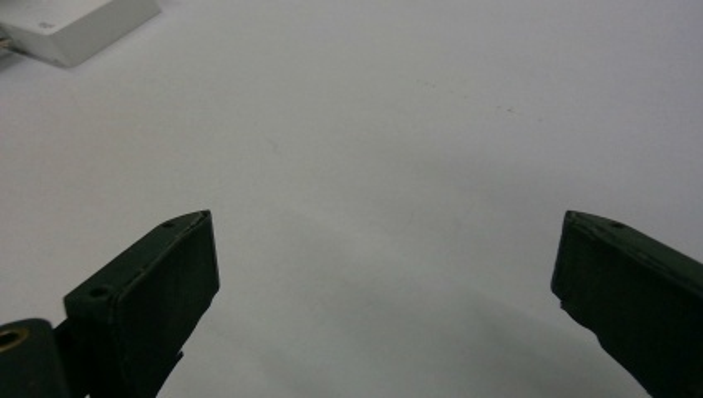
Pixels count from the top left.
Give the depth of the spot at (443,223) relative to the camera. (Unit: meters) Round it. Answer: Approximately 0.14 m.
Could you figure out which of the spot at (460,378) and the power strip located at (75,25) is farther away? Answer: The power strip located at (75,25) lies farther out.
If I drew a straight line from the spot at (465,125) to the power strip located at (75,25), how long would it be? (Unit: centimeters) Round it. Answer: Looks like 26 cm.
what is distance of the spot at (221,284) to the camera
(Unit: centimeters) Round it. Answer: Estimated at 14 cm.
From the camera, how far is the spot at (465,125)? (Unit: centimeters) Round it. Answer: It's 17 cm away.
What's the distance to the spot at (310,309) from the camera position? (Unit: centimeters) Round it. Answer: 13 cm from the camera.
